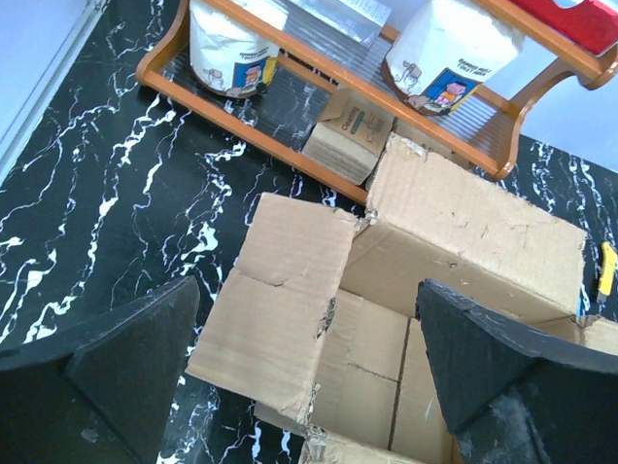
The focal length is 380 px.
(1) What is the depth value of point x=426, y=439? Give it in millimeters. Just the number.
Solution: 472
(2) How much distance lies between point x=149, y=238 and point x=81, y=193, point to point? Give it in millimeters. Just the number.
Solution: 98
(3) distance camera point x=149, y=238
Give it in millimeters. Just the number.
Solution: 460
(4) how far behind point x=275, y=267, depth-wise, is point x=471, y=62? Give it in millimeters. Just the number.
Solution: 89
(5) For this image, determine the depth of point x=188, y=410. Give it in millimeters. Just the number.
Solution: 401
